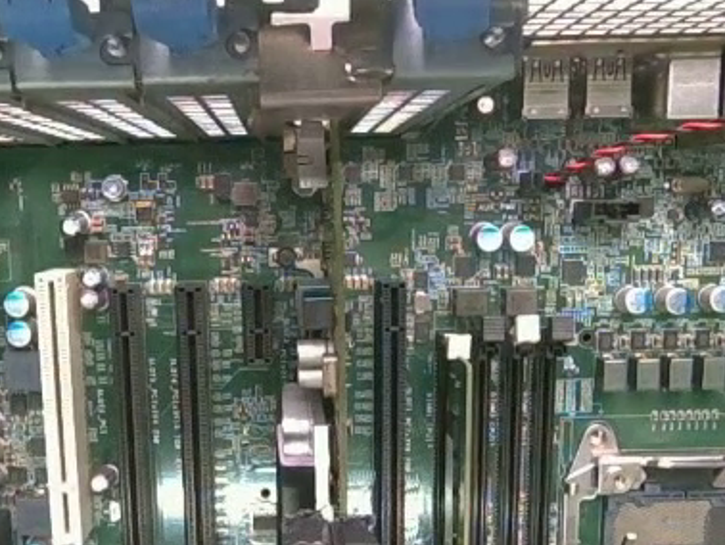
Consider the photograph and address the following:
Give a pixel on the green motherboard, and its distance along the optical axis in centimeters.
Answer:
(246, 236), 23.3 centimeters

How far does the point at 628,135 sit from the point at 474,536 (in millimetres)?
135

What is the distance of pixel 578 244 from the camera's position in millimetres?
244

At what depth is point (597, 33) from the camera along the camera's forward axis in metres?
0.199

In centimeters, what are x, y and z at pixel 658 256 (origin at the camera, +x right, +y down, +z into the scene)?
(9.2, -0.5, 24.7)

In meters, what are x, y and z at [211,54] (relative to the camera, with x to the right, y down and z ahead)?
(-0.025, -0.035, 0.123)

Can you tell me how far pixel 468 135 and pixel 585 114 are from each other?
34mm

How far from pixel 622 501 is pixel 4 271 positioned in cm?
21.1

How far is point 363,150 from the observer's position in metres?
0.235

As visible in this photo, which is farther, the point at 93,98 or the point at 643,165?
the point at 643,165

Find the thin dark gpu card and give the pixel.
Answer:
(328, 359)

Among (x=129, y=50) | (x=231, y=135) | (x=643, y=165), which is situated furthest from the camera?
(x=643, y=165)

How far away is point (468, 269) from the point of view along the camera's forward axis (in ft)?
0.791

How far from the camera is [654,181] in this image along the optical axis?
244 mm

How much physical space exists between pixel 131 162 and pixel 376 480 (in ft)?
0.415

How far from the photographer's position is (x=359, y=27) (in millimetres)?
125

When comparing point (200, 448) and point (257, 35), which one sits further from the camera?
point (200, 448)

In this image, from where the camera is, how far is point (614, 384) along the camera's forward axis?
0.243 m

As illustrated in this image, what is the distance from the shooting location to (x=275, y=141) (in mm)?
232
